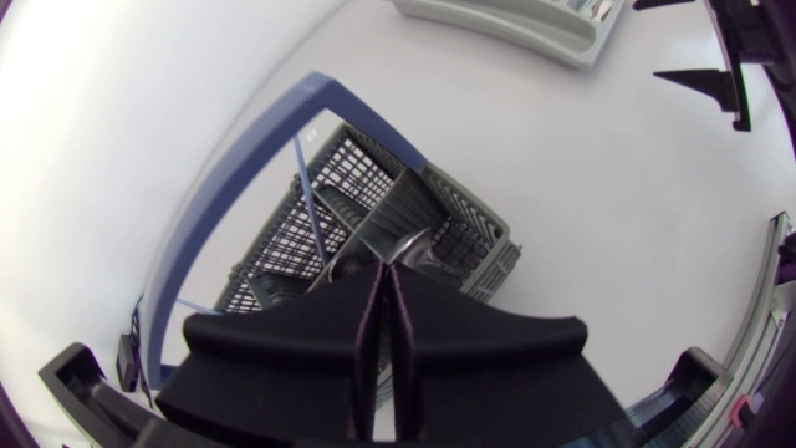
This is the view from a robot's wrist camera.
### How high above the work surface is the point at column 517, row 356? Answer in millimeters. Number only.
212

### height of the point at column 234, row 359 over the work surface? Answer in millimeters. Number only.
232

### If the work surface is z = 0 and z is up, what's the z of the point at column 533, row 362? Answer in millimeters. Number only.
209

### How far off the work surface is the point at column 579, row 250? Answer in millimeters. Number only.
0

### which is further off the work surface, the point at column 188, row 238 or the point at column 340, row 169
point at column 188, row 238

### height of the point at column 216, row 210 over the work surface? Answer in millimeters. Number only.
212

